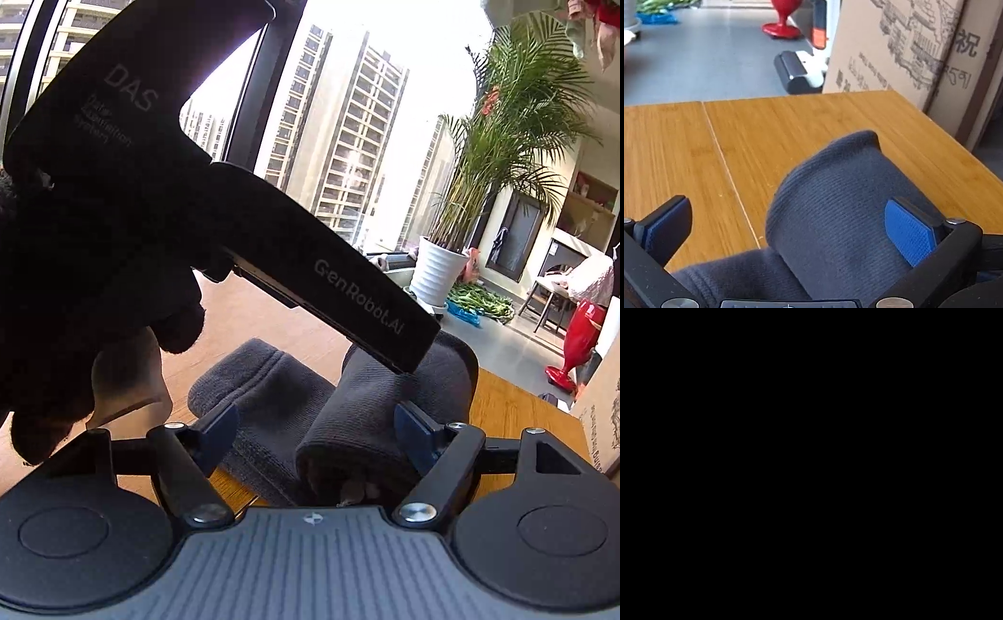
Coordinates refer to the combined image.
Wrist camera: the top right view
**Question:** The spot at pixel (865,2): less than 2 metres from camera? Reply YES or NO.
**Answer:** YES

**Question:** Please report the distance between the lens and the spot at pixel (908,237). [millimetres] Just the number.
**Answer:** 121

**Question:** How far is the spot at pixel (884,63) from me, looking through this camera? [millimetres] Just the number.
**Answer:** 739

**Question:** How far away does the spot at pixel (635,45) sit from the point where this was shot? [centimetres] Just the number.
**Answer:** 173.1

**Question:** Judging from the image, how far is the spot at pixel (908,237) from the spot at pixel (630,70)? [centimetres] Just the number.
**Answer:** 167.7

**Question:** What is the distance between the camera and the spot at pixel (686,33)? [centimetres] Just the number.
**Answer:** 199.2

